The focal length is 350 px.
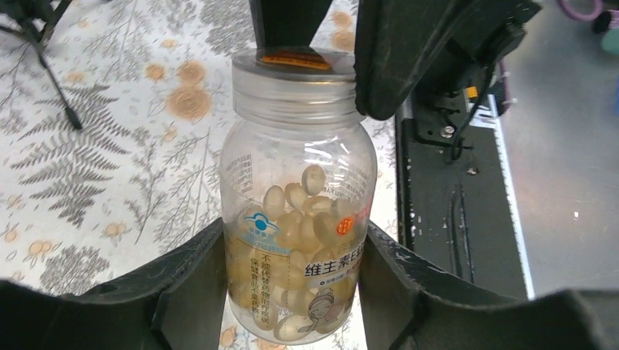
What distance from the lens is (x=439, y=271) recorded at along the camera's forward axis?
0.09 metres

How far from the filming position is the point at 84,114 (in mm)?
346

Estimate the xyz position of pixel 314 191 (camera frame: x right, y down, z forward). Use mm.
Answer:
(1, 4, 94)

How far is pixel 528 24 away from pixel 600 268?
0.38 meters

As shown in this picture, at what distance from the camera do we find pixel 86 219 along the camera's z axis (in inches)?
11.92

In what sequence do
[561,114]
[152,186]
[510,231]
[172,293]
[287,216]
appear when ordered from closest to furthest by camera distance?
[172,293]
[287,216]
[152,186]
[510,231]
[561,114]

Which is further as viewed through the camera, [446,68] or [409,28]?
[446,68]

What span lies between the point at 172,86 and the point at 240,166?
327mm

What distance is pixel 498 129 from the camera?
44.7 cm

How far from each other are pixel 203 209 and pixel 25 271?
150 mm

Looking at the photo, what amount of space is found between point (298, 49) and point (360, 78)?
30 millimetres

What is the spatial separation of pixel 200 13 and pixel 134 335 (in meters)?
0.46

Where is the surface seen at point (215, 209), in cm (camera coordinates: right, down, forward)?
(-9.0, 3.3, 33.1)

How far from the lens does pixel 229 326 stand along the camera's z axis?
28.9 cm

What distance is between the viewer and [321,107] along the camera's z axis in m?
0.09

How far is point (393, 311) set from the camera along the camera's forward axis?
86 mm

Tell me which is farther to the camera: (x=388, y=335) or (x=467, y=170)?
(x=467, y=170)

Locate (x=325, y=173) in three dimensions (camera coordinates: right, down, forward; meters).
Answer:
(0.004, 0.000, 0.094)

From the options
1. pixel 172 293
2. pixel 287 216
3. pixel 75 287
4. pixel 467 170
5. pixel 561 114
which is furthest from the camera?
pixel 561 114

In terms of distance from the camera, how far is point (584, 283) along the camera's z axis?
1.231 feet

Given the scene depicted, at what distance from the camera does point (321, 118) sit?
0.09m

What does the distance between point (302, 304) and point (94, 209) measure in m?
0.28

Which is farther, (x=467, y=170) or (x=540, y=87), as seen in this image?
(x=540, y=87)
